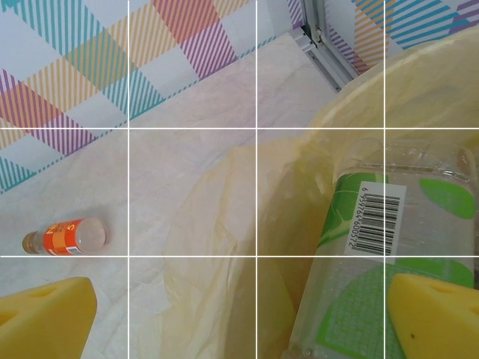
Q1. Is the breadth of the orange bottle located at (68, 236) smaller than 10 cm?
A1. Yes.

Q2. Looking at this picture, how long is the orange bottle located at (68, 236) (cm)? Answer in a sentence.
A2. A ruler laid along the orange bottle located at (68, 236) would read about 15.5 cm.

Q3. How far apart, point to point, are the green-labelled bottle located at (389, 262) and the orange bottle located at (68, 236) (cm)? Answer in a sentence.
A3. In the real scene, the green-labelled bottle located at (389, 262) and the orange bottle located at (68, 236) are separated by 47.8 cm, point to point.

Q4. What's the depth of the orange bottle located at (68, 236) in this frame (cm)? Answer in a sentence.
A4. The camera is separated from the orange bottle located at (68, 236) by 45.7 cm.

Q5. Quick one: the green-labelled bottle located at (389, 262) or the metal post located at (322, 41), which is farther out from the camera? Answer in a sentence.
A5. Looking at the metal post located at (322, 41) and the green-labelled bottle located at (389, 262), the one further back is the metal post.

